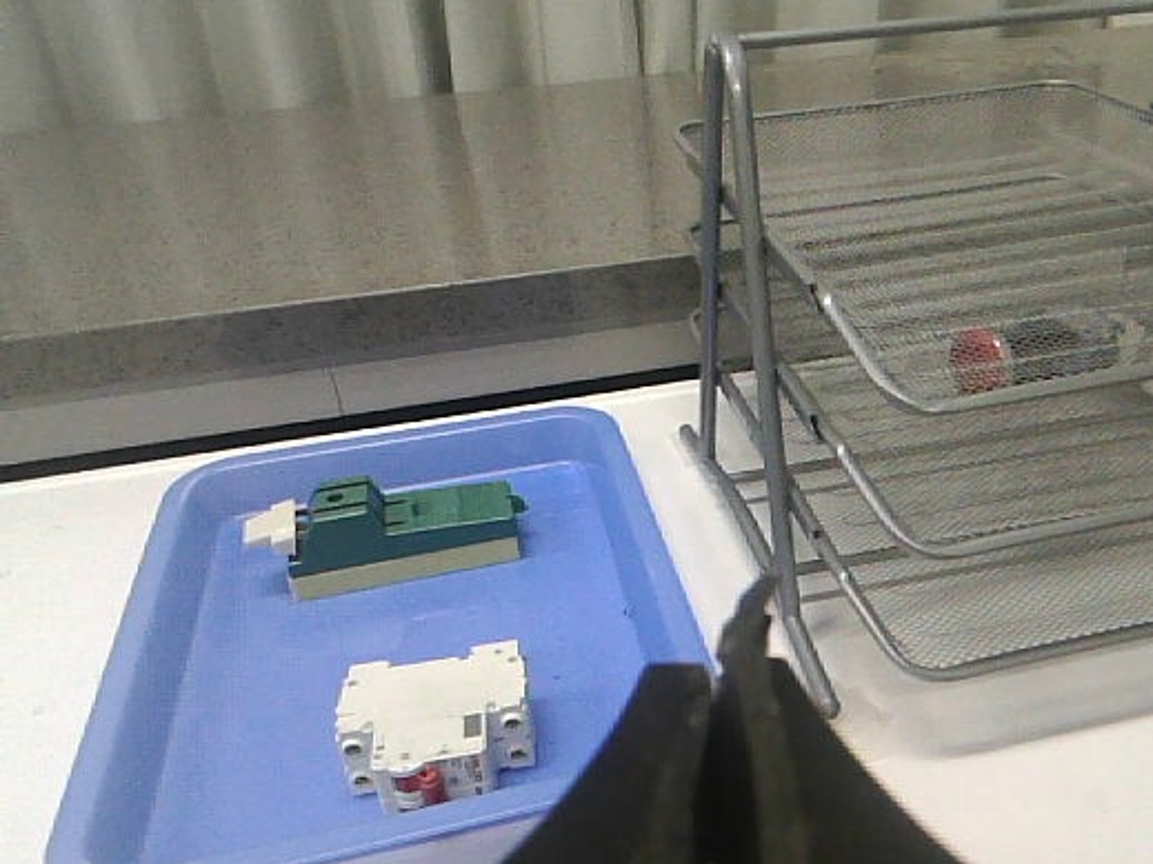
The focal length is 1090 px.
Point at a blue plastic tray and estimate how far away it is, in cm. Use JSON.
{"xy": [205, 782], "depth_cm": 46.8}
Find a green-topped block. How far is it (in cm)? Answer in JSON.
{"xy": [358, 538], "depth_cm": 56.8}
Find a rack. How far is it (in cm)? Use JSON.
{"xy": [1074, 389], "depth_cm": 40.9}
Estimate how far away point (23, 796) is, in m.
0.471
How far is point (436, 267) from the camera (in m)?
0.743
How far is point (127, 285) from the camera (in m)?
0.739
